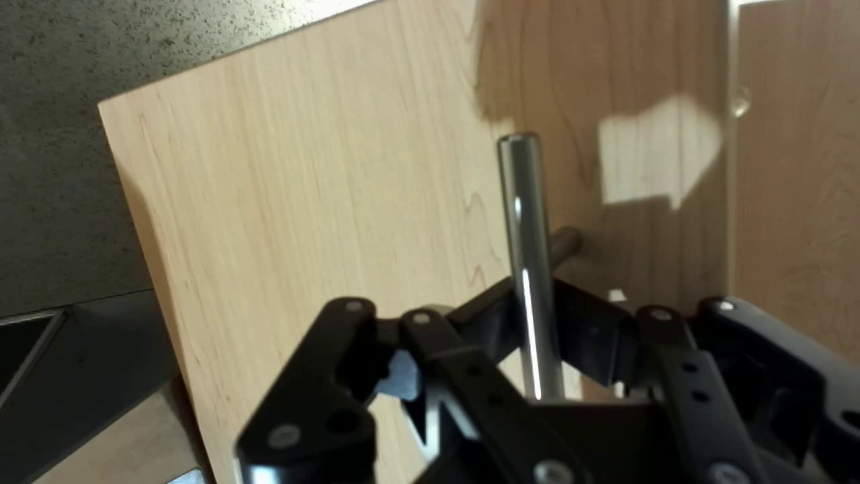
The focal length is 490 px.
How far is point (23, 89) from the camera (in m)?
0.610
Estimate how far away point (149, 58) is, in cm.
62.0
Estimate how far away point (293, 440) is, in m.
0.084
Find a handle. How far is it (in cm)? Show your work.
Location: (526, 222)
Edges: (511, 269), (551, 265)
Size in the image = √((551 - 511)² + (269 - 265)²) = 40 px
Actual size ≈ 1.1 cm
Distance = focal length · actual size / size in the image = 490 · 1.1 / 40 = 13.5 cm
